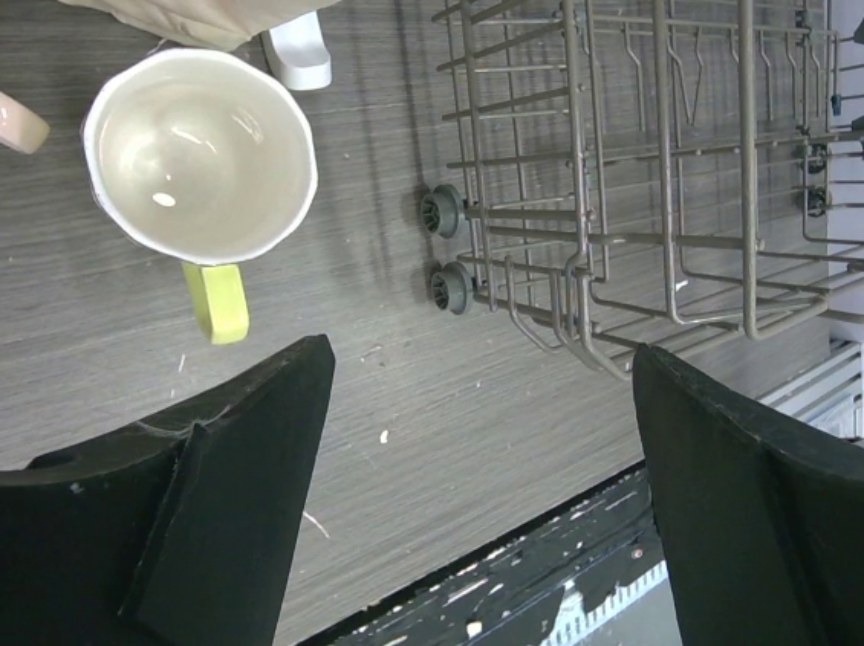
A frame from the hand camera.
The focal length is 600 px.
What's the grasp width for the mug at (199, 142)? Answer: 8.1 centimetres.
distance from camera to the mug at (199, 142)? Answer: 31.1 centimetres.
